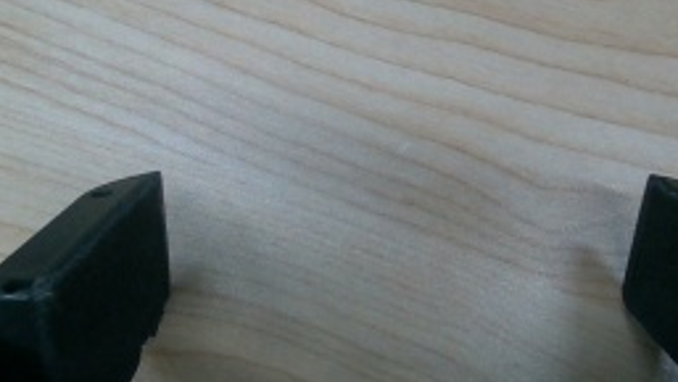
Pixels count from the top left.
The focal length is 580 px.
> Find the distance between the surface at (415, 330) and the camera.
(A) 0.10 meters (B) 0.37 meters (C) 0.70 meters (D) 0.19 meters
A
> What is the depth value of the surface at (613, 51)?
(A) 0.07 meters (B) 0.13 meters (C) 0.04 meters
B
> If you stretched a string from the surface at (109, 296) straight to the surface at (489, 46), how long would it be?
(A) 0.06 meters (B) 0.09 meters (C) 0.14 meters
B
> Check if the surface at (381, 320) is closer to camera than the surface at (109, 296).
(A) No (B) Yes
A
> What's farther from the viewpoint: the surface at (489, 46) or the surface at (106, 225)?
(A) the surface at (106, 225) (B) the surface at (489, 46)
B
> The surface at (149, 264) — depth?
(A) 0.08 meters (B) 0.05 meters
A
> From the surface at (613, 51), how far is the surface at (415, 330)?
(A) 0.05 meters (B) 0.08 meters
B
